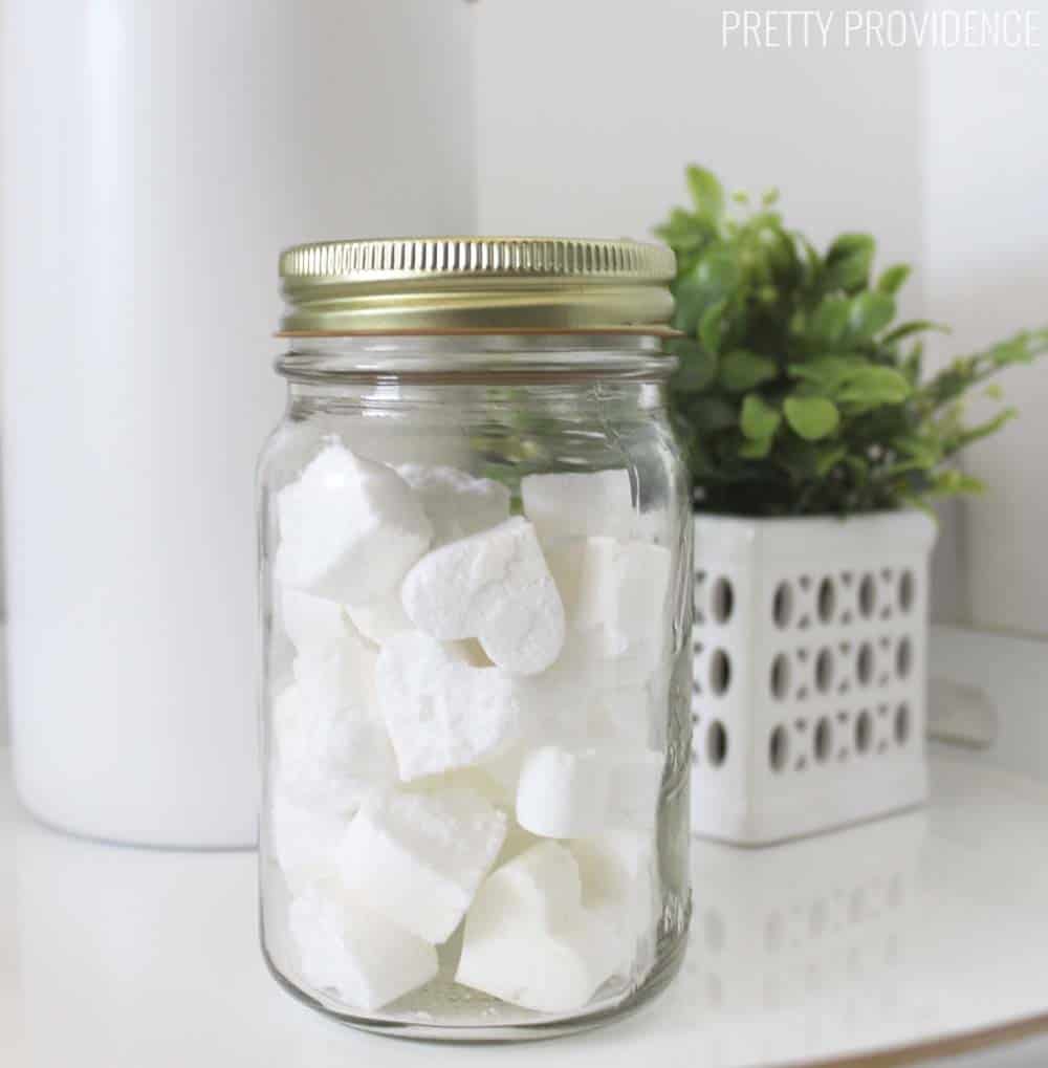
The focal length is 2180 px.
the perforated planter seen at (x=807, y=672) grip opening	6 centimetres.
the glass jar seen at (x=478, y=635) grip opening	7 centimetres.
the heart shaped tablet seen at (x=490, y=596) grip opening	3 centimetres.
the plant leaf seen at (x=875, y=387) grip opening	1 centimetre.
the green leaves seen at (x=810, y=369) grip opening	10 centimetres.
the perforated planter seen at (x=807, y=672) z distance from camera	52 centimetres.
